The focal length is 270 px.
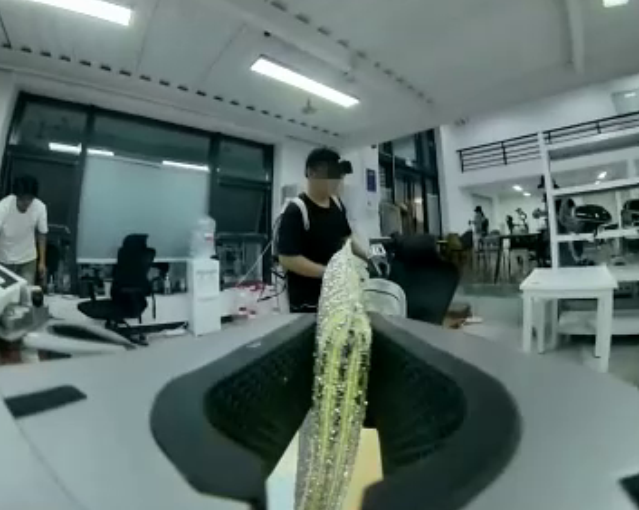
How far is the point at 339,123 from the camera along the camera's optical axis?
4.259m

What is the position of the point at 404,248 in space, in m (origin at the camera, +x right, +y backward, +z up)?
(0.537, -1.711, 0.028)

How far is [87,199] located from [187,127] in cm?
173.8

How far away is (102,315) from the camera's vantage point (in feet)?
7.947

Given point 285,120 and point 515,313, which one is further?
point 285,120

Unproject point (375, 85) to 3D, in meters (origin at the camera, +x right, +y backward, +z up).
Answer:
(0.620, -2.623, 1.871)

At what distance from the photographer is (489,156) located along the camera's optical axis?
5940 millimetres

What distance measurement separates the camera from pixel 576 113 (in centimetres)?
384.8

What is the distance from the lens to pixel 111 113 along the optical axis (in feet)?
9.646

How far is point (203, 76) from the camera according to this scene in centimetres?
277.6

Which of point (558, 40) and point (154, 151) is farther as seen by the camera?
point (154, 151)

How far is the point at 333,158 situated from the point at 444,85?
2.532m

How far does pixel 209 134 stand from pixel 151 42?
6.036ft

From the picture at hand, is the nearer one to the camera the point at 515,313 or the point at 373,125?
the point at 515,313

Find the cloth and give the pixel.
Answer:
[333,328]

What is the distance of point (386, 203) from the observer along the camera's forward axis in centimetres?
588.6

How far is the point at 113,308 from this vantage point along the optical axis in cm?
254.5

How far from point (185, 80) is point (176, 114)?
58.4 cm
